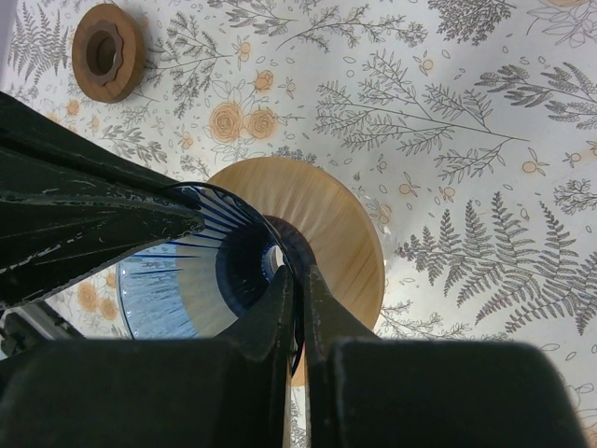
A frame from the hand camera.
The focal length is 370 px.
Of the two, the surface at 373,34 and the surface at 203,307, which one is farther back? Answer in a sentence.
In terms of distance to the camera, between the surface at 373,34 and the surface at 203,307 the larger belongs to the surface at 373,34.
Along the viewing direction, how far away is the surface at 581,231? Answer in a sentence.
The surface at 581,231 has a depth from the camera of 9.8 in.
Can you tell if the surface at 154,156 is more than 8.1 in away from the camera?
Yes.
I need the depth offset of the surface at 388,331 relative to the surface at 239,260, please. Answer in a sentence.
The surface at 388,331 is farther from the camera than the surface at 239,260 by 4.5 in.
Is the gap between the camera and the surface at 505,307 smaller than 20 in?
Yes.
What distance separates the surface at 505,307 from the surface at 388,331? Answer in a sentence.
Measured point to point, the surface at 505,307 and the surface at 388,331 are 3.7 in apart.
